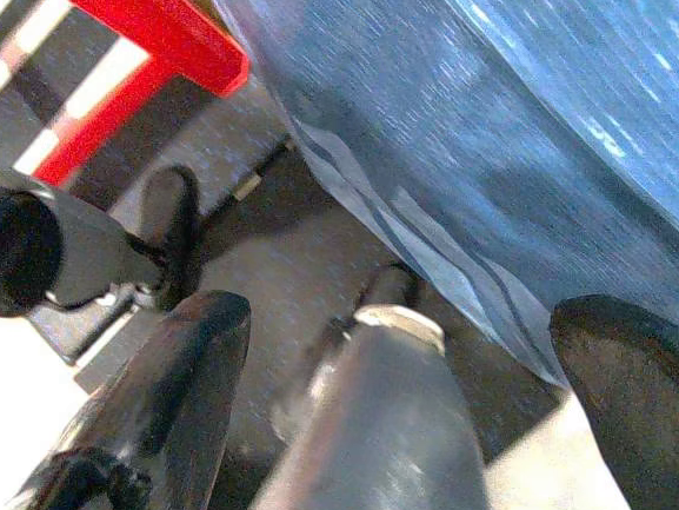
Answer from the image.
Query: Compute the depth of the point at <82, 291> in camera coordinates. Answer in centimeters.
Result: approx. 38.2 cm
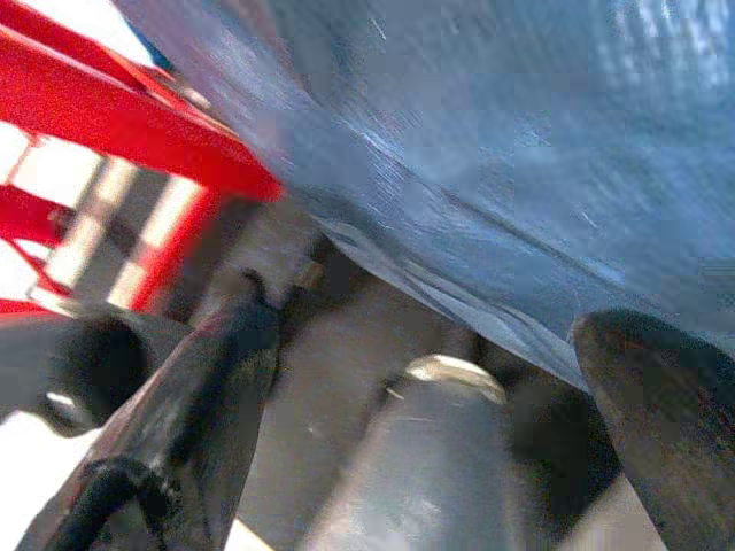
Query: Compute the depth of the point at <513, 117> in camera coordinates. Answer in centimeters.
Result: approx. 9.3 cm
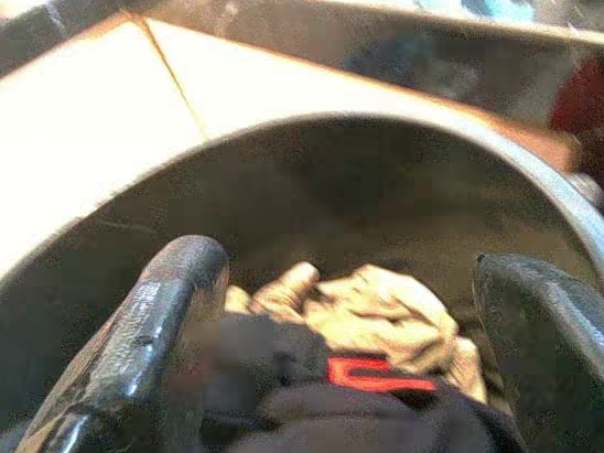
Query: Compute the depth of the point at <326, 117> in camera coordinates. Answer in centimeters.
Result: approx. 25.1 cm
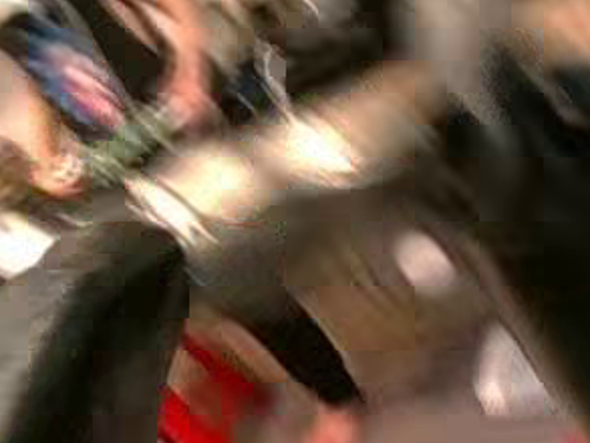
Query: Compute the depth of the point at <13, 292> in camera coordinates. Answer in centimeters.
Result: approx. 7.6 cm
